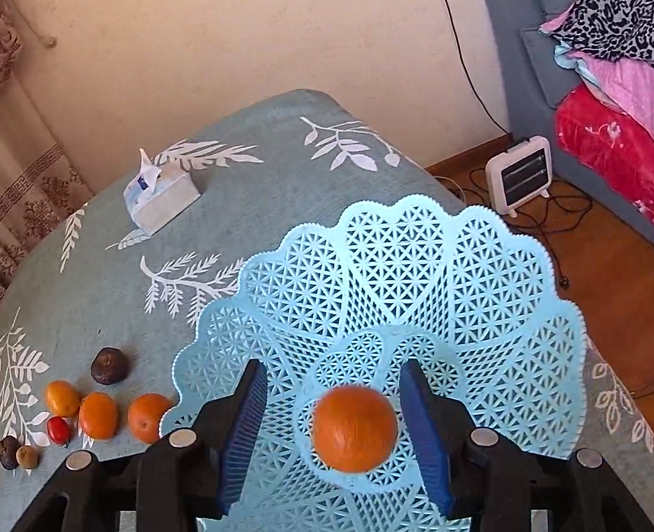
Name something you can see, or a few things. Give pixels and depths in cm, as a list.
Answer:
- red cherry tomato [59, 429]: 25.0 cm

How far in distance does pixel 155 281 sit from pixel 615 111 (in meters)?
1.362

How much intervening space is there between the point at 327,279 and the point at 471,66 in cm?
145.0

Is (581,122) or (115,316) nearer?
(115,316)

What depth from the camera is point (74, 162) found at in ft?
3.518

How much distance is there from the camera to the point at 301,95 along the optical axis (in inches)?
22.78

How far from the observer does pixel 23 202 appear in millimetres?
738

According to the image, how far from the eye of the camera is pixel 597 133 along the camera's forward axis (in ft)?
3.032

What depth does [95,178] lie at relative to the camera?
1134mm

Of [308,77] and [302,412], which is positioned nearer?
[302,412]

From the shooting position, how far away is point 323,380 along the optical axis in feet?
0.715

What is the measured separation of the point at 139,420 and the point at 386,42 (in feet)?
4.456

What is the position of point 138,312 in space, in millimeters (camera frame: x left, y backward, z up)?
(202, -349, -48)

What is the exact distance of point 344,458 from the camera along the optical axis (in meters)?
0.125

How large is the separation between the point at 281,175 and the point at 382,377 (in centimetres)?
29.5

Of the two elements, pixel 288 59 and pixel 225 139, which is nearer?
pixel 225 139

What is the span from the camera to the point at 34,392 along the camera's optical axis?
0.325 m

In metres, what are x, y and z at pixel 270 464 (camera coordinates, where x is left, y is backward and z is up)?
(0.032, -0.183, -0.113)
